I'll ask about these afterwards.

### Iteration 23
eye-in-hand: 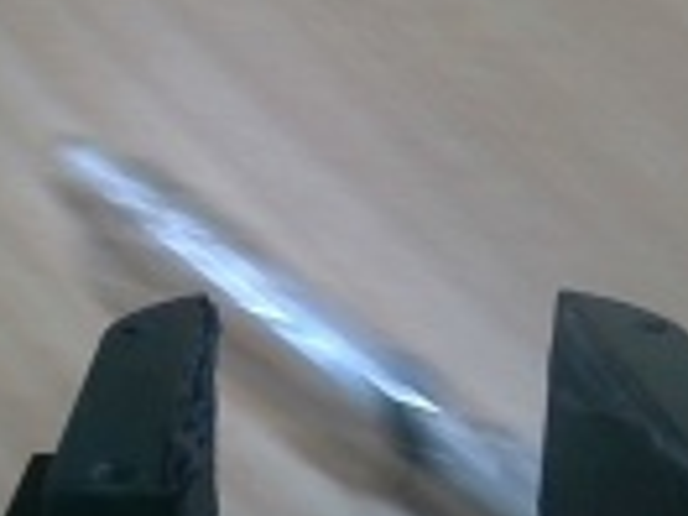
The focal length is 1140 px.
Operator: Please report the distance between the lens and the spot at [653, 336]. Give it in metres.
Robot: Approx. 0.093 metres

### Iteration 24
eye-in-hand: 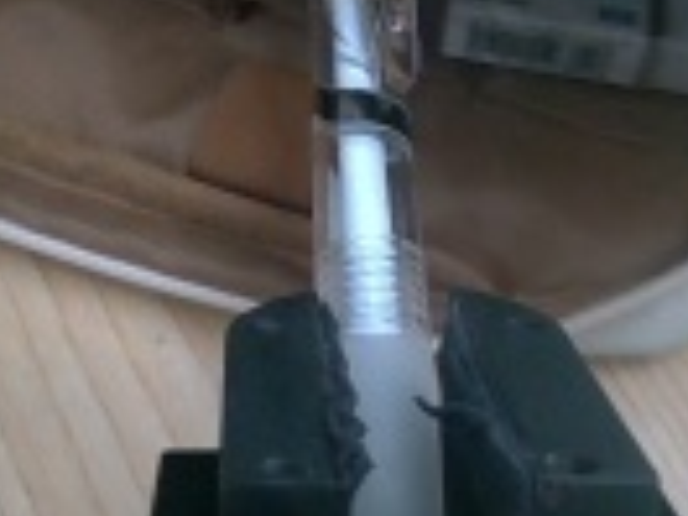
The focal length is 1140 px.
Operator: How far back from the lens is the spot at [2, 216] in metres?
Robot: Approx. 0.182 metres
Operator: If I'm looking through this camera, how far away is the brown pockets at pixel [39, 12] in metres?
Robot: Approx. 0.206 metres
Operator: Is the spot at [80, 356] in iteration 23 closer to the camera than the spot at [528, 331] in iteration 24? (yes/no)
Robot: No
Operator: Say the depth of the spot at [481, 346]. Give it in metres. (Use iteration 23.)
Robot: Approx. 0.144 metres
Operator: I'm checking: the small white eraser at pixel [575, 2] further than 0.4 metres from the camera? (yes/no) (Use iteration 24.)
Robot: No
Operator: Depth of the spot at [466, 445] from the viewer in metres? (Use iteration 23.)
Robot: Approx. 0.138 metres
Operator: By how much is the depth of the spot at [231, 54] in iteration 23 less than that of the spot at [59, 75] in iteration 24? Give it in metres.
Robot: 0.033 metres
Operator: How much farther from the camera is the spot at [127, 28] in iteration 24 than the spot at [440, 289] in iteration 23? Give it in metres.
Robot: 0.056 metres
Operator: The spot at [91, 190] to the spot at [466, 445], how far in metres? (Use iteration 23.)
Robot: Approx. 0.062 metres
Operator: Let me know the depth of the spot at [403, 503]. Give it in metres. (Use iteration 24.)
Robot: Approx. 0.089 metres
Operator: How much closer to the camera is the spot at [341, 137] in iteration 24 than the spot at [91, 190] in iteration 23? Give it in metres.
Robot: 0.047 metres
